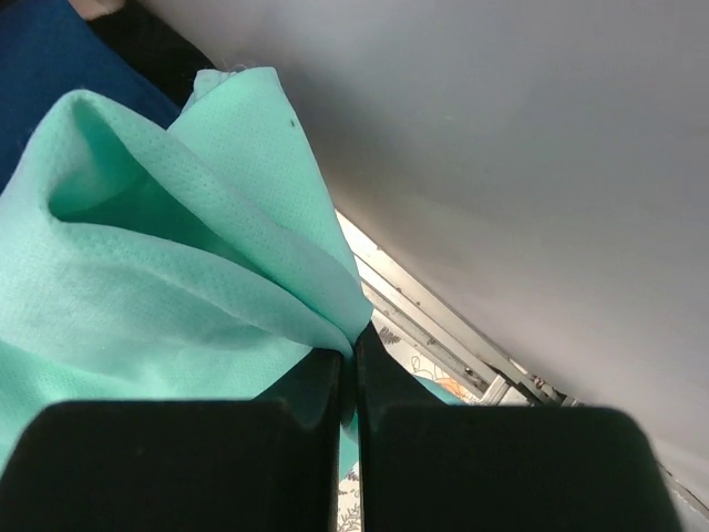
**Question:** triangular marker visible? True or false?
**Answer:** false

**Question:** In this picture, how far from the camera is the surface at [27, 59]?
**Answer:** Estimated at 6.5 in.

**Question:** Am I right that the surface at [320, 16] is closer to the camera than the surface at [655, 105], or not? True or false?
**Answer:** false

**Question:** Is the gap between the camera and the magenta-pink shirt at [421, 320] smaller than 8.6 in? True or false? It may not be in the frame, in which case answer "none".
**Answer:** none

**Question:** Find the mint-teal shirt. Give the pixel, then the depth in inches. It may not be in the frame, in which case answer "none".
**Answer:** [166, 255], 4.0 in

